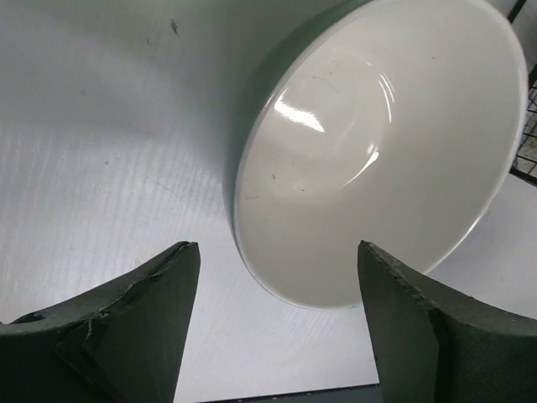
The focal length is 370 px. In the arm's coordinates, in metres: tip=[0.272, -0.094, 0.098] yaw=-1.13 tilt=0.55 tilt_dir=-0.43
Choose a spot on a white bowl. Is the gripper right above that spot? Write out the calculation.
White bowl: pixel (383, 140)
Going straight down, the gripper lands at: (223, 176)
Error right in the picture ≈ 0.104 m
Error up in the picture ≈ 0.009 m
Picture right, in the arm's axes = (cos(yaw), sin(yaw)) = (cos(-1.13), sin(-1.13)) = (0.427, -0.904)
Picture up, in the arm's axes = (-sin(yaw), cos(yaw)) = (0.904, 0.427)
Move = error right * picture right + error up * picture up = 0.104 * (0.427, -0.904) + 0.009 * (0.904, 0.427) = (0.053, -0.090) m
Target = tip + move = (0.272, -0.094) + (0.053, -0.090) = (0.325, -0.184) m
Distance to move = sqrt(0.053^2 + (-0.090)^2) = 0.104 m
Lined up (within 0.02 m)? 0.104 >= 0.02, so no
